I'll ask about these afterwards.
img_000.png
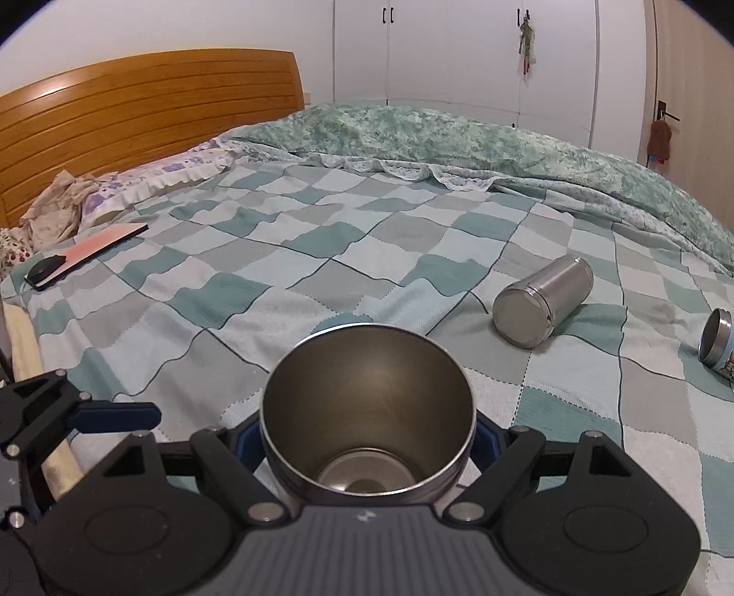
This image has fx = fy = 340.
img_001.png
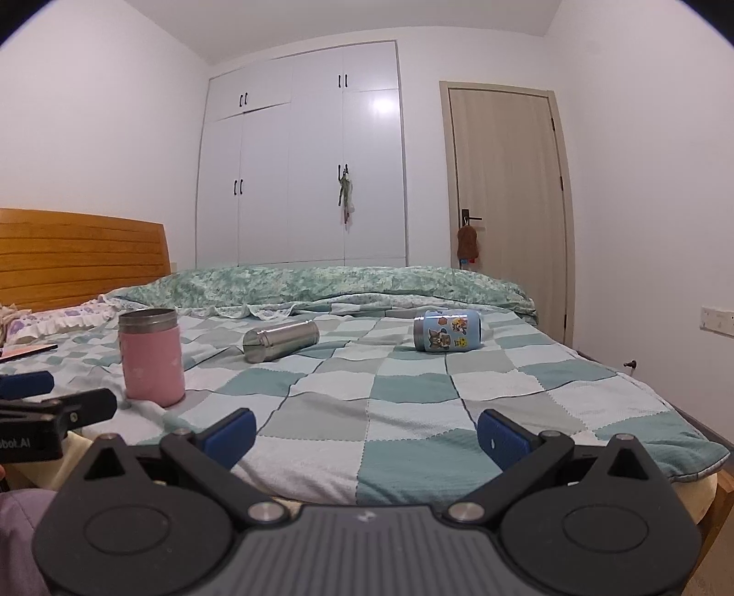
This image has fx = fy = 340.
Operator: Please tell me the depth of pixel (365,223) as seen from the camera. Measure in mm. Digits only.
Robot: 2288
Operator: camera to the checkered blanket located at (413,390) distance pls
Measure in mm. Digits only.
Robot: 395
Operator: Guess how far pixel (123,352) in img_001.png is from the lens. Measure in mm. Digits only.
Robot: 326
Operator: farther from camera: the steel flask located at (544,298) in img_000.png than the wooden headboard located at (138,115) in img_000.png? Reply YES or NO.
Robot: NO.
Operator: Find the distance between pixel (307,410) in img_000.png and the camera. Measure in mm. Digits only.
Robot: 137
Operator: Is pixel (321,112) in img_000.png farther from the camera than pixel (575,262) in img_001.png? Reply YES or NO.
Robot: NO.
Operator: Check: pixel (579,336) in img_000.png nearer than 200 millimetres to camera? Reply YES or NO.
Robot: NO.
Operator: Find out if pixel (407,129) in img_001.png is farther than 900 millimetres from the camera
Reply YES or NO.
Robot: YES.
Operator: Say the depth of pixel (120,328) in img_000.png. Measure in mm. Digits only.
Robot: 316
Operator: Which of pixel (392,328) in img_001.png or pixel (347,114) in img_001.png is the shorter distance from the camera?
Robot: pixel (392,328) in img_001.png
